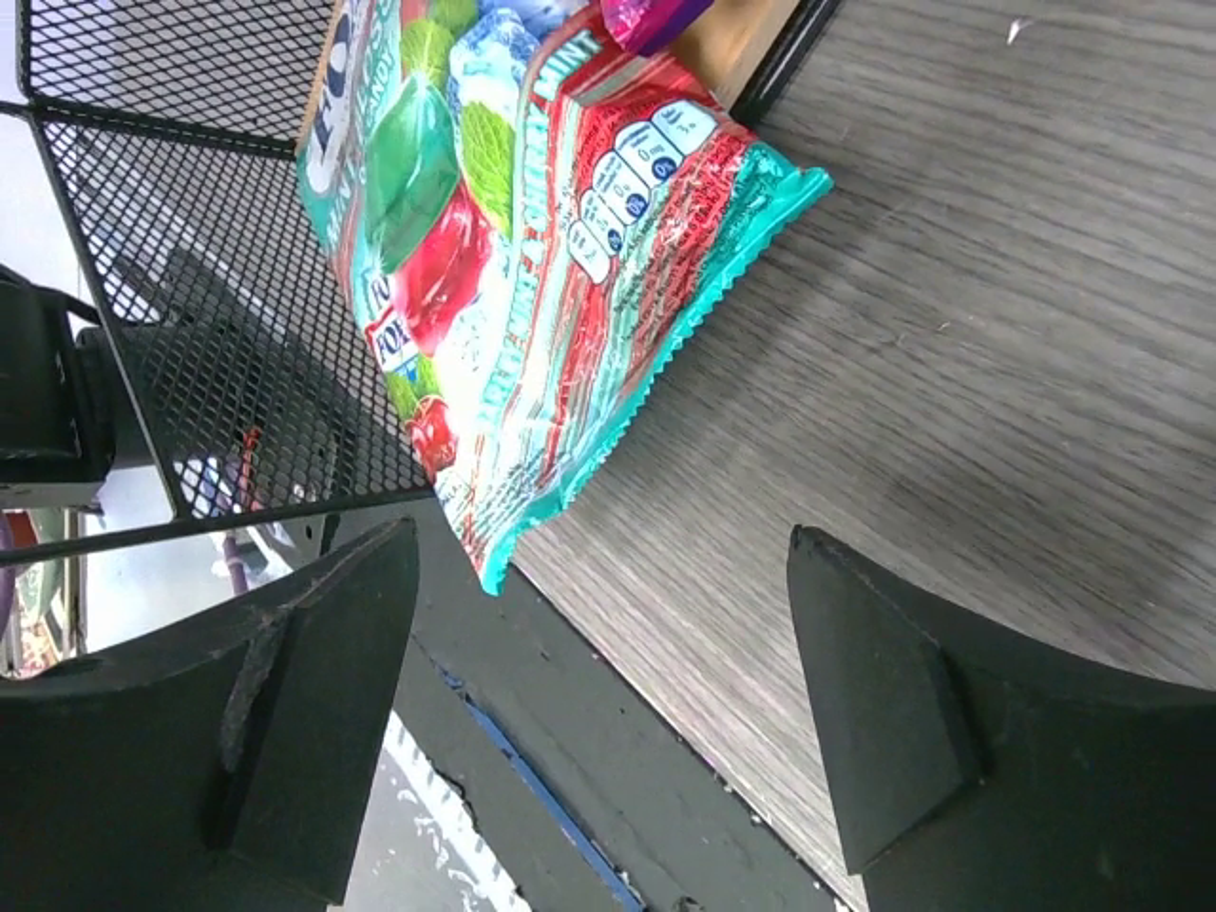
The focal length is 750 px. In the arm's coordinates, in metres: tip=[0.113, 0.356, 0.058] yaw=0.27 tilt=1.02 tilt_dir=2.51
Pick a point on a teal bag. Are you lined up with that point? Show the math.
Teal bag: pixel (551, 266)
Spot straight below the gripper: (722, 514)
Error right in the picture ≈ -0.012 m
Error up in the picture ≈ 0.055 m
Picture right, in the arm's axes = (cos(yaw), sin(yaw)) = (cos(0.27), sin(0.27)) = (0.964, 0.267)
Picture up, in the arm's axes = (-sin(yaw), cos(yaw)) = (-0.267, 0.964)
Move = error right * picture right + error up * picture up = -0.012 * (0.964, 0.267) + 0.055 * (-0.267, 0.964) = (-0.026, 0.050) m
Goal = tip + move = (0.113, 0.356) + (-0.026, 0.050) = (0.087, 0.406) m
Distance to move = sqrt((-0.026)^2 + 0.050^2) = 0.056 m
Lined up (within 0.02 m)? 0.056 >= 0.02, so no
